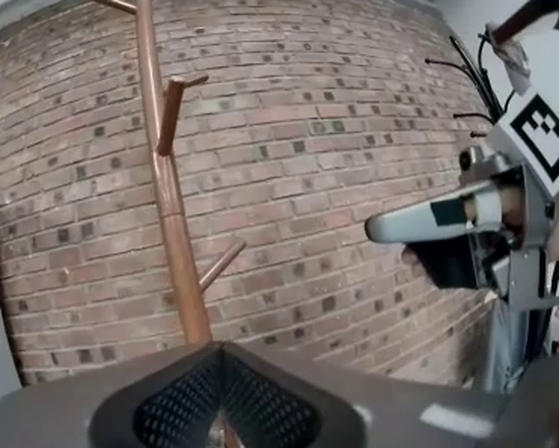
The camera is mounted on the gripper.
Prompt: Is the distance from the camera to the rack seen at column 166, row 184 smaller than the distance from the camera to the spot at pixel column 122, row 178? (Y/N)
Response: Y

Prompt: Is the distance from the camera to the spot at pixel column 213, row 242 smaller than the distance from the camera to the spot at pixel column 189, row 83? (Y/N)
Response: N

Prompt: Is the distance from the camera to the spot at pixel column 427, row 165 smaller than the distance from the camera to the spot at pixel column 109, row 350? (Y/N)
Response: N

